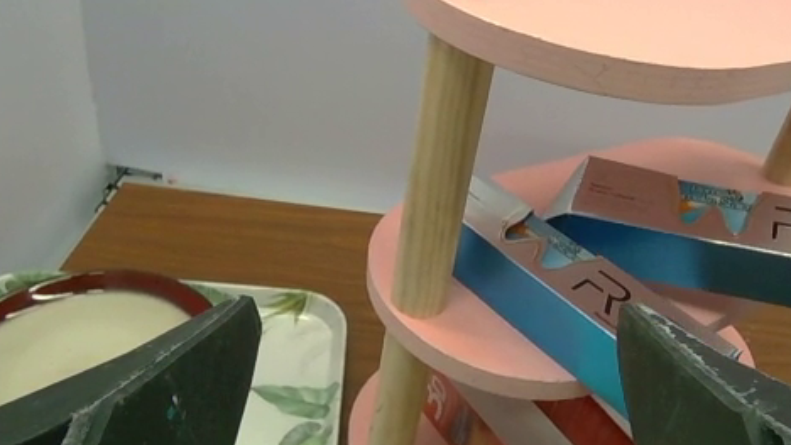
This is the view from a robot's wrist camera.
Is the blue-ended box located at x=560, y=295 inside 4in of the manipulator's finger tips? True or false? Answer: False
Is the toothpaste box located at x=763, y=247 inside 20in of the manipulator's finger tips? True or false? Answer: True
